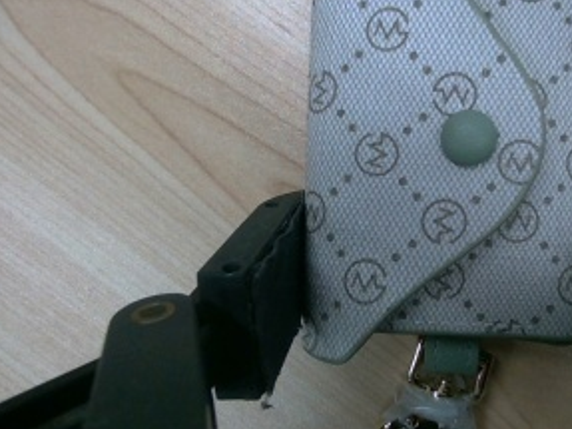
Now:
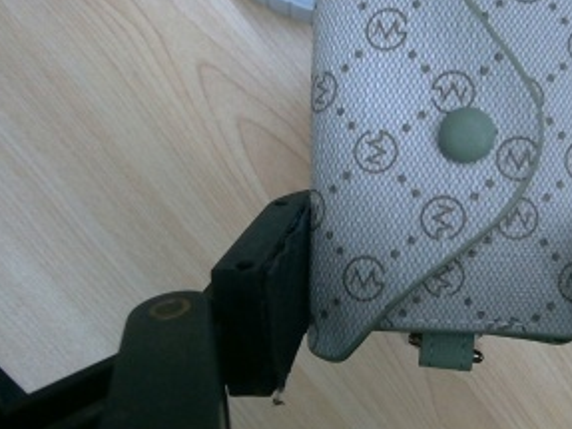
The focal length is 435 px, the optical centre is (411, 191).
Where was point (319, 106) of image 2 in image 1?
moved
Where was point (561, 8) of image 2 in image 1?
moved
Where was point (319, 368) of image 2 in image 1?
hidden
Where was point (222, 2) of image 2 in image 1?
out of view
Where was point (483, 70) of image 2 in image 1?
moved
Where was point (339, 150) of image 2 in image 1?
moved
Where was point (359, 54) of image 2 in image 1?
moved
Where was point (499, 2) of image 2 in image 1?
moved
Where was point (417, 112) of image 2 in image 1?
moved
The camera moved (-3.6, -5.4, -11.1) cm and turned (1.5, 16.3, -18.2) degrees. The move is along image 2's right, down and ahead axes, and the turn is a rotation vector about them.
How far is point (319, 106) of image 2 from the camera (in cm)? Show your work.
Match in image 1: it moved, so can't triangulate
Depth ≈ 8.1 cm
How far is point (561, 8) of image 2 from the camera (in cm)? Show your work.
Match in image 1: it moved, so can't triangulate
Depth ≈ 8.0 cm
